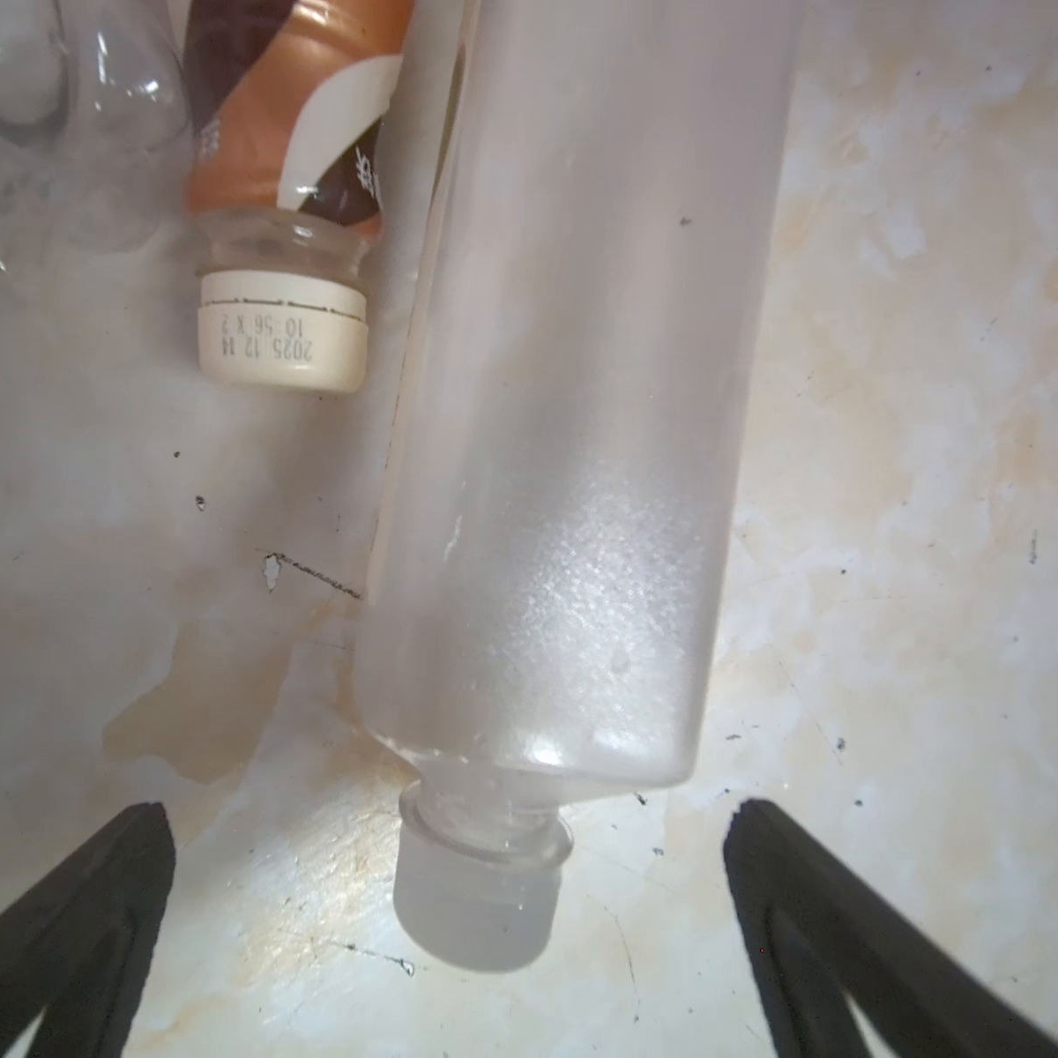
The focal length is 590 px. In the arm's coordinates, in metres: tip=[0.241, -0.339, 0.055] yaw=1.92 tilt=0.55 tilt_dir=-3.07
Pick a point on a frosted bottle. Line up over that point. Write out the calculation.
Frosted bottle: pixel (559, 439)
Where the gripper would land: (433, 826)
Offset right in the picture ≈ 0.015 m
Offset up in the picture ≈ 0.058 m
Picture right, in the arm's axes = (cos(yaw), sin(yaw)) = (cos(1.92), sin(1.92)) = (-0.342, 0.940)
Picture up, in the arm's axes = (-sin(yaw), cos(yaw)) = (-0.940, -0.342)
Move = offset right × picture right + offset up × picture up = 0.015 × (-0.342, 0.940) + 0.058 × (-0.940, -0.342) = (-0.060, -0.006) m
Target = tip + move = (0.241, -0.339) + (-0.060, -0.006) = (0.181, -0.345) m
Length of the move = √((-0.060)² + (-0.006)²) = 0.060 m
Lined up already (within 0.02 m)? 0.060 ≥ 0.02, so no
